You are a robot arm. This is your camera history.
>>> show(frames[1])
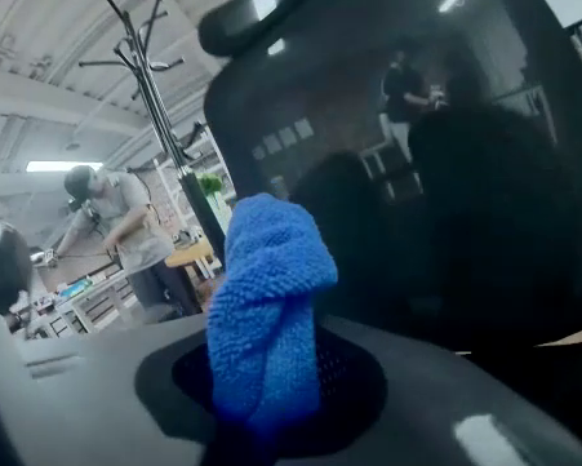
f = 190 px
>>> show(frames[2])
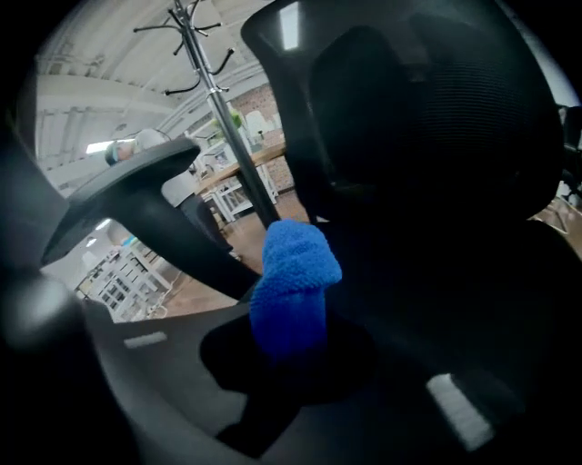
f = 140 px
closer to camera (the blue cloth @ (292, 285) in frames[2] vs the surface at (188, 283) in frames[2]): the blue cloth @ (292, 285) in frames[2]
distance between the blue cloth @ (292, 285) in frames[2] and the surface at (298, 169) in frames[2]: 7.7 inches
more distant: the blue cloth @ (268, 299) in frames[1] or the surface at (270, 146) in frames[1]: the surface at (270, 146) in frames[1]
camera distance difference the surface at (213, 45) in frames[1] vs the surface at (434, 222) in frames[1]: 3.1 inches
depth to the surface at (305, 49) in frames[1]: 7.0 inches
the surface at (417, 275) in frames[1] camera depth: 6.7 inches
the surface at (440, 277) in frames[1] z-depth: 6.2 inches
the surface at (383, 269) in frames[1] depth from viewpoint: 7.4 inches
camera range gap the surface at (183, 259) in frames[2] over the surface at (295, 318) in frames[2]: 3.1 inches
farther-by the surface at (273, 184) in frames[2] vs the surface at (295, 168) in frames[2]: 87.6 inches
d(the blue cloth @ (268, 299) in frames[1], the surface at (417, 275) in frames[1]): 6.4 inches
